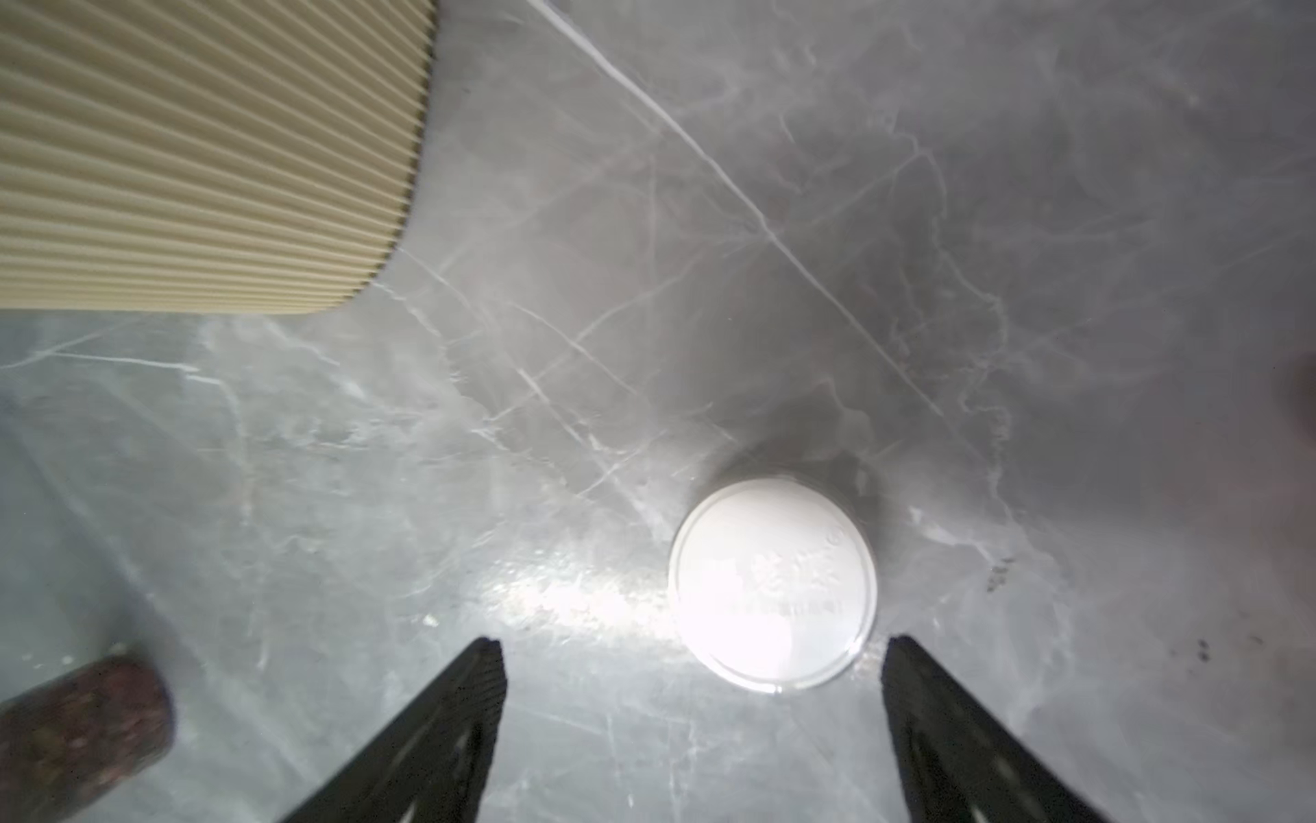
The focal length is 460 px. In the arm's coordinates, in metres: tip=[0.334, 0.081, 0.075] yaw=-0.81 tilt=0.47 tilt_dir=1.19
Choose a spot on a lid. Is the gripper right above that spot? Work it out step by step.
Lid: pixel (774, 584)
Where the gripper would land: (714, 571)
Offset right in the picture ≈ 0.018 m
Offset up in the picture ≈ -0.002 m
Picture right, in the arm's axes = (cos(yaw), sin(yaw)) = (cos(-0.81), sin(-0.81)) = (0.689, -0.724)
Picture up, in the arm's axes = (-sin(yaw), cos(yaw)) = (0.724, 0.689)
Move = offset right * picture right + offset up * picture up = 0.018 * (0.689, -0.724) + (-0.002) * (0.724, 0.689) = (0.011, -0.014) m
Target = tip + move = (0.334, 0.081) + (0.011, -0.014) = (0.345, 0.067) m
Distance to move = sqrt(0.011^2 + (-0.014)^2) = 0.018 m
Lined up (within 0.02 m)? 0.018 < 0.02, so yes
